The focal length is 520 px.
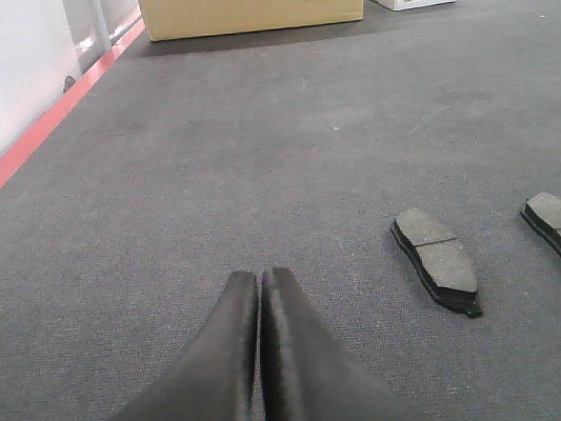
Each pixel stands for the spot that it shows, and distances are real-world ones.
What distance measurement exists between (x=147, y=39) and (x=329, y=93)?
590 mm

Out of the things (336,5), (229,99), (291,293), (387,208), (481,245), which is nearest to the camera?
(291,293)

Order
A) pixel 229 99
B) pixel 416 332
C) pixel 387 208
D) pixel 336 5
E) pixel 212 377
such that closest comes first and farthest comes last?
1. pixel 212 377
2. pixel 416 332
3. pixel 387 208
4. pixel 229 99
5. pixel 336 5

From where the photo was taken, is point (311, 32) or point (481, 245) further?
point (311, 32)

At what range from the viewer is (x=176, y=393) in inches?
2.83

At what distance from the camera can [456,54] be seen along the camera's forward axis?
79.1 centimetres

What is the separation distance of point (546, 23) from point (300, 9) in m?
0.446

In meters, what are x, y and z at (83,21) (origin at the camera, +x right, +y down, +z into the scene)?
(-0.398, -0.382, 1.014)

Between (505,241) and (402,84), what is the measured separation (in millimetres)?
360

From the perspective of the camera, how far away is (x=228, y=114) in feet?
2.215

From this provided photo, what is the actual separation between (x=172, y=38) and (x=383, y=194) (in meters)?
0.768

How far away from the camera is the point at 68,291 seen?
0.392 m

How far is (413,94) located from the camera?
665 mm

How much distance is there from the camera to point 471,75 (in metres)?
0.703

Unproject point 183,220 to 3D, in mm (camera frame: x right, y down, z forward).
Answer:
(-86, 9, 460)

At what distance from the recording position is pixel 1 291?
15.76 inches

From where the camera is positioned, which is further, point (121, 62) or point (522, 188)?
point (121, 62)

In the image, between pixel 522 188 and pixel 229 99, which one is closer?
pixel 522 188

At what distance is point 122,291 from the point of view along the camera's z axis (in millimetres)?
386

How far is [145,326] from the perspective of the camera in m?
0.352

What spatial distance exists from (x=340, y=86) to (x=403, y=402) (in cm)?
68.1

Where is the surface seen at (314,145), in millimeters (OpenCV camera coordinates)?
(37, -71, 564)

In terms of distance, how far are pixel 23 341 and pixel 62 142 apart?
35.6cm
